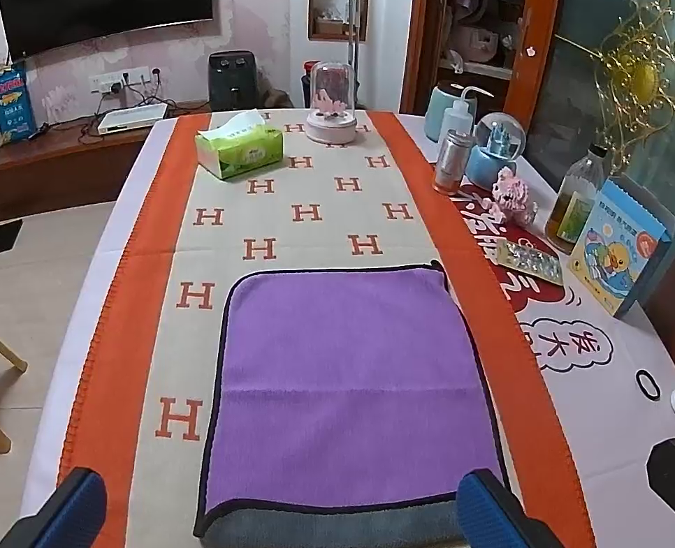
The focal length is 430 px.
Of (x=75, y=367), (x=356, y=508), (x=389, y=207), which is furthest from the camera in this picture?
(x=389, y=207)

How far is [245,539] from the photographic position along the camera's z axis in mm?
289

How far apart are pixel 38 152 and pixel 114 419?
196.9 centimetres

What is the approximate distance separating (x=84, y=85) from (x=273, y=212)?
6.465ft

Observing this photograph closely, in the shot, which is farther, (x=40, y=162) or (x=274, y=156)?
(x=40, y=162)

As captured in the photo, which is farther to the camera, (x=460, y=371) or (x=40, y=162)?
(x=40, y=162)

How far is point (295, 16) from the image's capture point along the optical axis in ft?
6.005

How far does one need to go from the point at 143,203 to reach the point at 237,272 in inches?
9.95

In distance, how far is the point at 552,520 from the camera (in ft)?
1.110

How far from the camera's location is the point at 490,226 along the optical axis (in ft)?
2.313

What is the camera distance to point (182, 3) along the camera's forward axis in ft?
5.537

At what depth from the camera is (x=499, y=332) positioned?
1.703 feet

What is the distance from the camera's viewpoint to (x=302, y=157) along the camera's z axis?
0.814 m

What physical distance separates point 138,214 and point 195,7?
1.665 metres

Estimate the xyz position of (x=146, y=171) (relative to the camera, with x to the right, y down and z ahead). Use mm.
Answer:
(-355, -209, 752)

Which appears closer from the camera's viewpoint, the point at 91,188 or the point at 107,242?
the point at 107,242

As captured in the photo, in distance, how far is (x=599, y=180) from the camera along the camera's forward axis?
1.974 feet

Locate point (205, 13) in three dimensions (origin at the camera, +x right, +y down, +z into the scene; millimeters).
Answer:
(-575, -1309, 1754)

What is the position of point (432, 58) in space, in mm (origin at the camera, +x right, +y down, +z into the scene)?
(414, -903, 1596)

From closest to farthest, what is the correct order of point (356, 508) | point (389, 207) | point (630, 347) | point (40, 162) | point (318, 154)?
point (356, 508)
point (630, 347)
point (389, 207)
point (318, 154)
point (40, 162)

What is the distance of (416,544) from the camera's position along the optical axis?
30.9 cm

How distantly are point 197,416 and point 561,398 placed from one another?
0.417 m

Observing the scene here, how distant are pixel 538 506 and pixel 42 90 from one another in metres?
2.640
